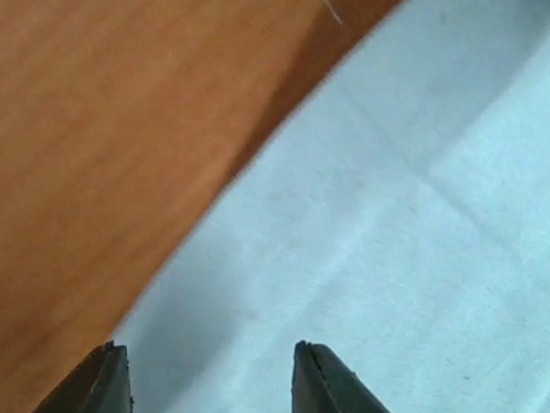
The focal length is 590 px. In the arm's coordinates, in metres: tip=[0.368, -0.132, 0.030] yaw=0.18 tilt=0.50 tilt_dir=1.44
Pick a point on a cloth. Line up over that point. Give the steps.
Cloth: pixel (447, 258)
Spot straight below the gripper: (195, 350)
Error right in the image ≈ 0.054 m
Error up in the image ≈ 0.017 m
Image right, in the arm's axes = (cos(yaw), sin(yaw)) = (cos(0.18), sin(0.18)) = (0.984, 0.179)
Image up, in the arm's axes = (-sin(yaw), cos(yaw)) = (-0.179, 0.984)
Move = error right · image right + error up · image up = 0.054 · (0.984, 0.179) + 0.017 · (-0.179, 0.984) = (0.050, 0.026) m
Goal = tip + move = (0.368, -0.132) + (0.050, 0.026) = (0.418, -0.106) m
Distance to move = √(0.050² + 0.026²) = 0.056 m
Already lined up (within 0.02 m)? 0.056 ≥ 0.02, so no
